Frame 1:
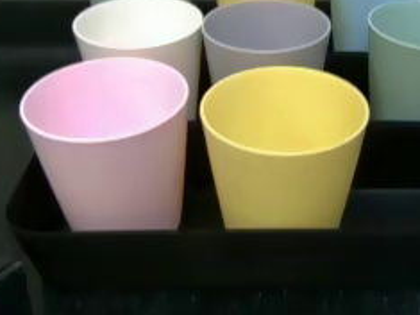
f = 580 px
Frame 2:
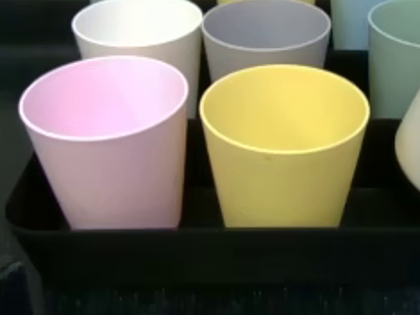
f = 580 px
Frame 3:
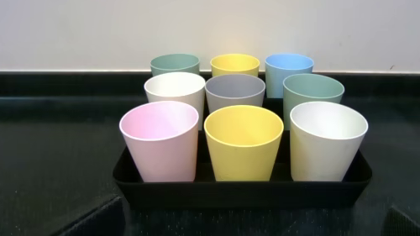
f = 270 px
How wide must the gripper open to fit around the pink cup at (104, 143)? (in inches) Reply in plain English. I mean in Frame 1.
The real-world width of the pink cup at (104, 143) is close to 2.5 inches.
